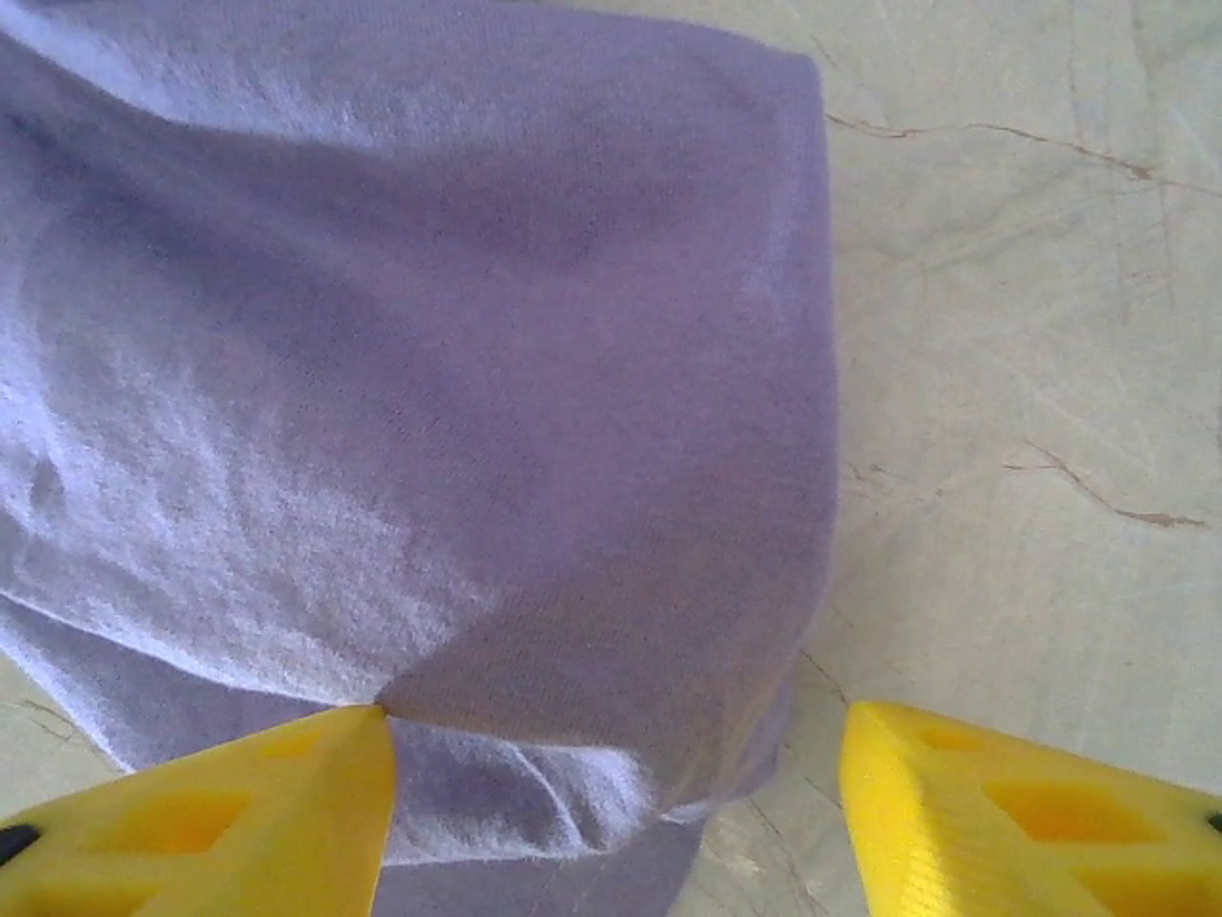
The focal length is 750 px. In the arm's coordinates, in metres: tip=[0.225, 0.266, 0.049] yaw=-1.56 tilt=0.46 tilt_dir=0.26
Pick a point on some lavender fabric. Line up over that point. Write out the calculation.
Lavender fabric: at (417, 373)
Spot straight below the gripper: (631, 688)
Error right in the picture ≈ -0.034 m
Error up in the picture ≈ 0.049 m
Picture right, in the arm's axes = (cos(yaw), sin(yaw)) = (cos(-1.56), sin(-1.56)) = (0.011, -1.000)
Picture up, in the arm's axes = (-sin(yaw), cos(yaw)) = (1.000, 0.011)
Move = error right × picture right + error up × picture up = -0.034 × (0.011, -1.000) + 0.049 × (1.000, 0.011) = (0.049, 0.035) m
Target = tip + move = (0.225, 0.266) + (0.049, 0.035) = (0.274, 0.301) m
Length of the move = √(0.049² + 0.035²) = 0.060 m
Lined up before the move (within 0.02 m)? 0.060 ≥ 0.02, so no
